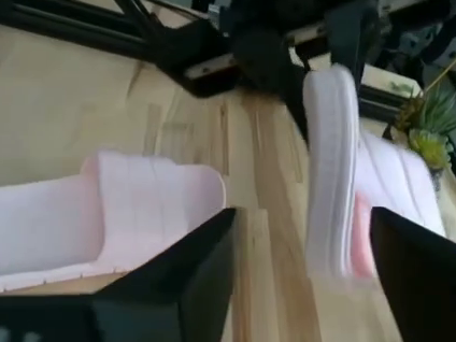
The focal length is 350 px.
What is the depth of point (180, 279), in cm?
6.2
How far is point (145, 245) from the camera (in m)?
0.281
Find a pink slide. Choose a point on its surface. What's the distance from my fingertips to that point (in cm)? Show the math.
Where the fingertips would meet: at (310, 220), depth ≈ 10.9 cm
Pink slide: at (83, 225), depth ≈ 29.3 cm
Forward = object depth - fingertip depth = 29.3 - 10.9 = 18.4 cm
Right of the fingertips ≈ -17.5 cm
Down from the fingertips ≈ 3.6 cm
Straight-line distance = sqrt(forward^2 + right^2 + down^2) = sqrt(18.4^2 + (-17.5)^2 + 3.6^2) = 25.6 cm
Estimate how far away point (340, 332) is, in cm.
34.2
